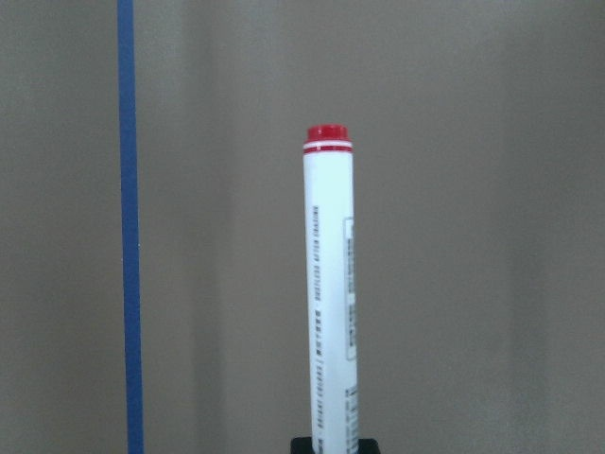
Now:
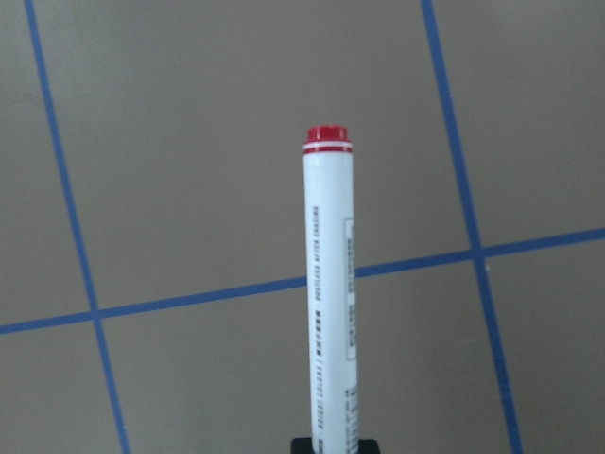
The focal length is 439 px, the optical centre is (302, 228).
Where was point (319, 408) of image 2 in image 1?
moved
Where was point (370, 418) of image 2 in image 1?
out of view
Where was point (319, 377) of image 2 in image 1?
moved
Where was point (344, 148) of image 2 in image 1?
moved
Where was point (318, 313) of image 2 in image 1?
moved
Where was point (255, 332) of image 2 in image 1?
out of view
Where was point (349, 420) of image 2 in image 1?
moved
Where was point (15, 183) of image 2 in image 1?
out of view
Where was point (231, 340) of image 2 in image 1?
out of view
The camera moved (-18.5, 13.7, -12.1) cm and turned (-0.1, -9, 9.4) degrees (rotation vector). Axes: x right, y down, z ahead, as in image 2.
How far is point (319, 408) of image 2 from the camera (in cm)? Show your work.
In image 1: it moved, so can't triangulate
Estimated depth ≈ 12.8 cm
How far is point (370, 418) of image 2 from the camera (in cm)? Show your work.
In image 1: out of view, so can't triangulate
Estimated depth ≈ 43.1 cm
